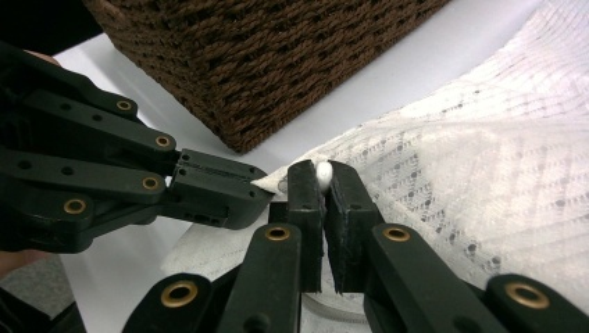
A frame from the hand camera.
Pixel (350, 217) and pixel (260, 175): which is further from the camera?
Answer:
pixel (260, 175)
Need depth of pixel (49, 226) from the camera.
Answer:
3.2 inches
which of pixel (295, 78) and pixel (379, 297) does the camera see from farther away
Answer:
pixel (295, 78)
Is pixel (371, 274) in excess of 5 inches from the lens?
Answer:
no
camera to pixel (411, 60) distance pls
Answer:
9.0 inches
